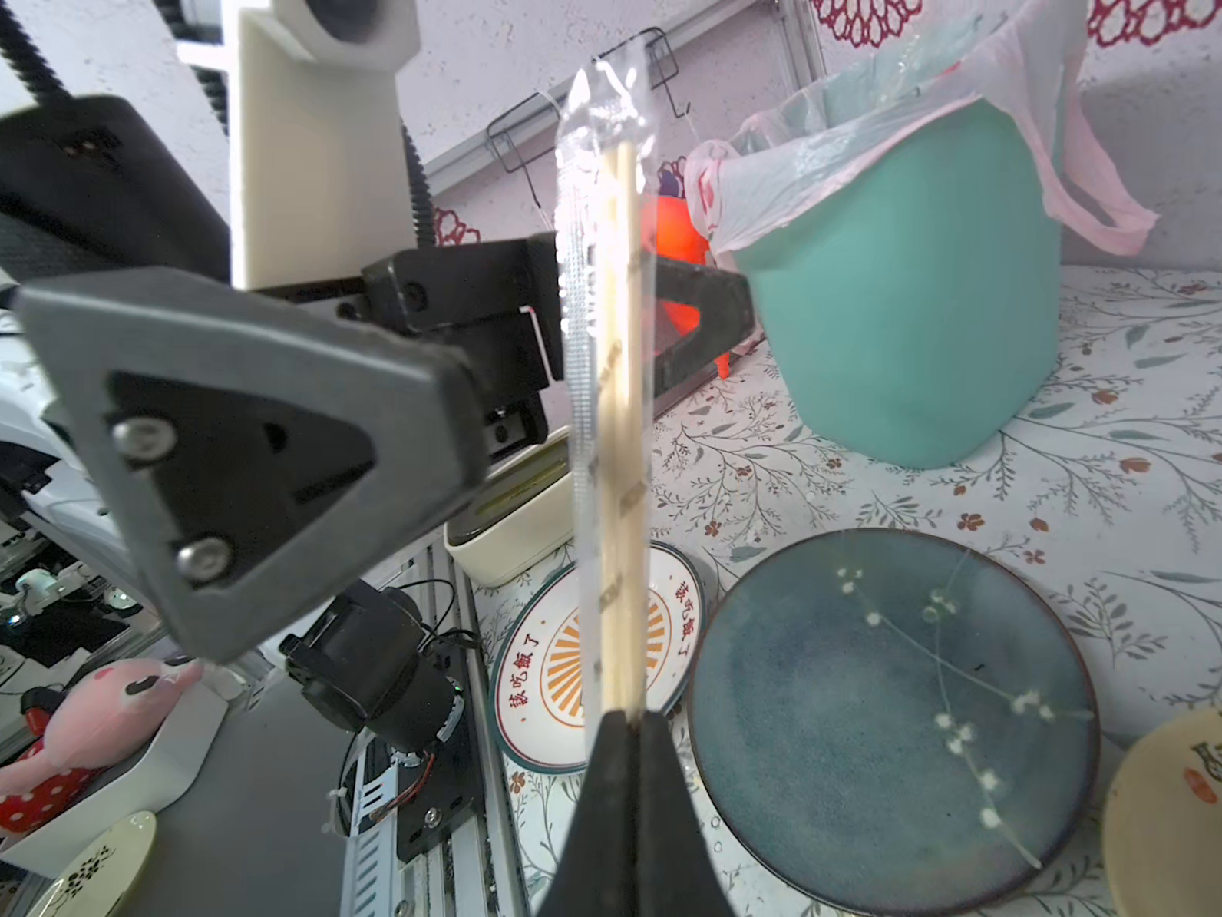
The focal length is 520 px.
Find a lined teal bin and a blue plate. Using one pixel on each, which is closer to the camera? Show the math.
Lined teal bin: at (903, 283), depth ≈ 33.2 cm
Blue plate: at (893, 705), depth ≈ 30.0 cm
Compare the depths: 30.0 < 33.2
Closer: blue plate
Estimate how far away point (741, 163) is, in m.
0.344
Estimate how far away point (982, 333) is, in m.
0.363
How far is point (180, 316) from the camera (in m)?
0.062
